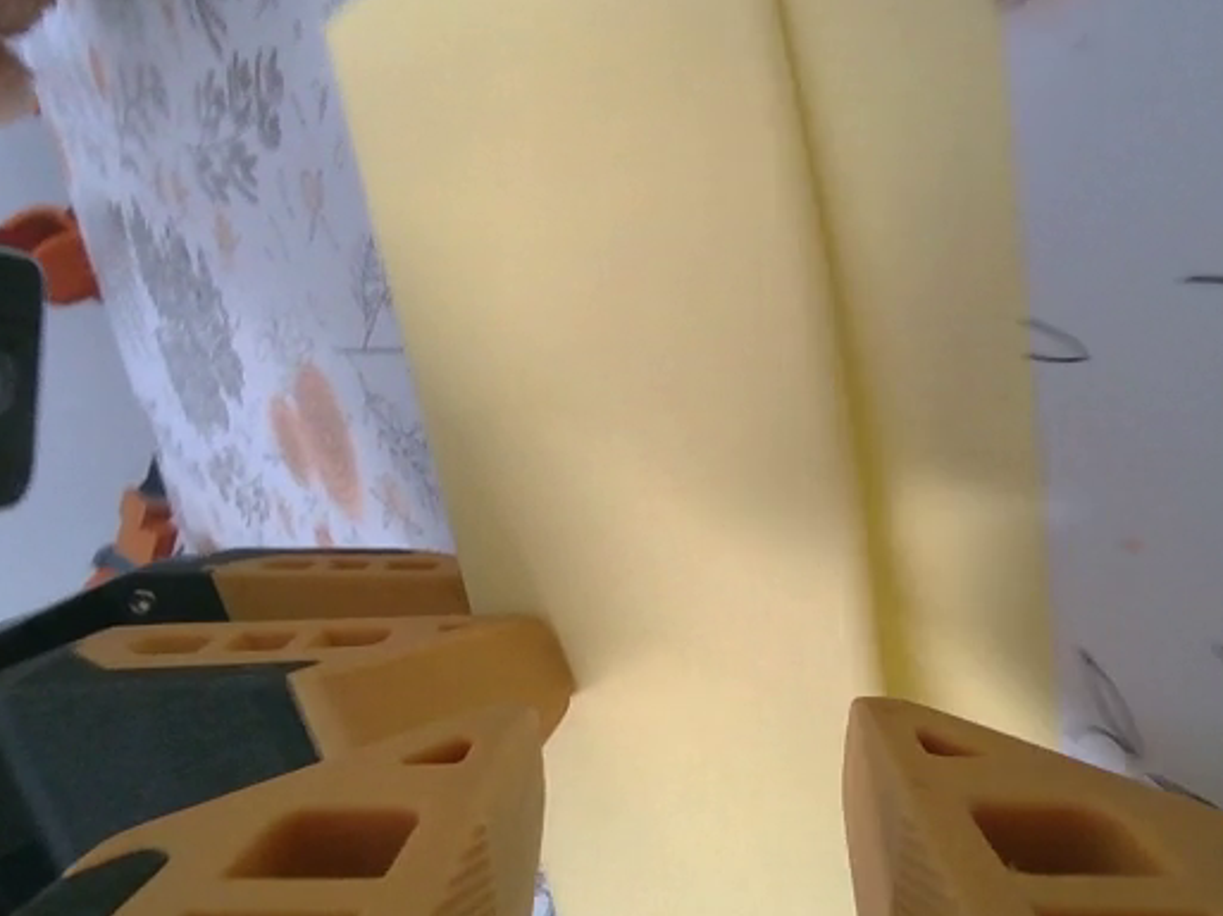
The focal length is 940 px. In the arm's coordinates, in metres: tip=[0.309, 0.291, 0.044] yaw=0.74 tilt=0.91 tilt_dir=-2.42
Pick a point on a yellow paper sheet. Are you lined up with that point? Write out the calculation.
Yellow paper sheet: pixel (573, 113)
Going straight down, the gripper lands at: (874, 643)
Gap right in the picture ≈ -0.050 m
Gap up in the picture ≈ 0.054 m
Picture right, in the arm's axes = (cos(yaw), sin(yaw)) = (cos(0.74), sin(0.74)) = (0.738, 0.674)
Picture up, in the arm's axes = (-sin(yaw), cos(yaw)) = (-0.674, 0.738)
Move = gap right · picture right + gap up · picture up = -0.050 · (0.738, 0.674) + 0.054 · (-0.674, 0.738) = (-0.073, 0.006) m
Goal = tip + move = (0.309, 0.291) + (-0.073, 0.006) = (0.236, 0.297) m
Length of the move = √((-0.073)² + 0.006²) = 0.073 m
Lined up (within 0.02 m)? 0.073 ≥ 0.02, so no
